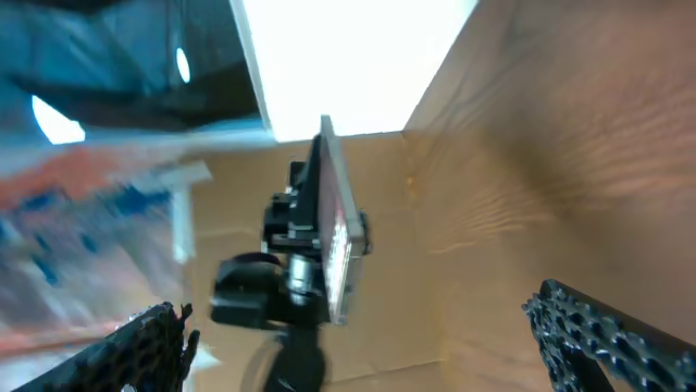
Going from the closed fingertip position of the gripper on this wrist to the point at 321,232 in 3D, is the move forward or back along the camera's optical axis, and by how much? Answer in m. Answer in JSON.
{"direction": "forward", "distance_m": 0.182}

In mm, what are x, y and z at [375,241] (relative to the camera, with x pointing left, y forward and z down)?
(-82, 931, 123)

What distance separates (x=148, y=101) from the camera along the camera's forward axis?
0.79 m

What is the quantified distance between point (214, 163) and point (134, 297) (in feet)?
1.19

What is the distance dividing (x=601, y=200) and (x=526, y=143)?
0.13 meters

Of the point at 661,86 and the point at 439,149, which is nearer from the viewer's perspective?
the point at 661,86

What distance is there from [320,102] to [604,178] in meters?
0.58

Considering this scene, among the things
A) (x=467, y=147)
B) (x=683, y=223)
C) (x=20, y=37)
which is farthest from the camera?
(x=20, y=37)

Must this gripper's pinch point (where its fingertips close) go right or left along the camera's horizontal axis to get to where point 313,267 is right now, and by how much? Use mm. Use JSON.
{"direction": "left", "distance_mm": 28}

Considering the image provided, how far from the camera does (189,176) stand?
851 millimetres

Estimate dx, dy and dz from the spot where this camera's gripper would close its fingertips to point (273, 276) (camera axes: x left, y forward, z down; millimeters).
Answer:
(71, 260, 47)

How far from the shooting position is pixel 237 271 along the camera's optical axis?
35.6 cm

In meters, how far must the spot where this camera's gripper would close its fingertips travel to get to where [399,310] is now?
0.85

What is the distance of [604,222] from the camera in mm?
356

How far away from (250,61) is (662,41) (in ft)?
1.87

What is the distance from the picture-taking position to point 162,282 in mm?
800

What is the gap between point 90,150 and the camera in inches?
32.85

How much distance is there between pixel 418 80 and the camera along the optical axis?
735 mm

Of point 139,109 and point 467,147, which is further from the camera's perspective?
point 139,109

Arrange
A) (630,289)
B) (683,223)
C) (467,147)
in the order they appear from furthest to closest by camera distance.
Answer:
1. (467,147)
2. (630,289)
3. (683,223)

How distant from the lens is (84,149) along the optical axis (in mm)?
833

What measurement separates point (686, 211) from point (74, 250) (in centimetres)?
102.8

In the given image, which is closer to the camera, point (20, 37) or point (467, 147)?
point (467, 147)

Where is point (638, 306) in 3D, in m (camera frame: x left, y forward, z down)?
(-0.276, 0.327, 0.105)

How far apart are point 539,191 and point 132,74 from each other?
0.82m

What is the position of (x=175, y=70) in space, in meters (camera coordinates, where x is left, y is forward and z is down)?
(0.354, 0.734, -0.260)

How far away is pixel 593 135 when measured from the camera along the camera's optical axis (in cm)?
35.8
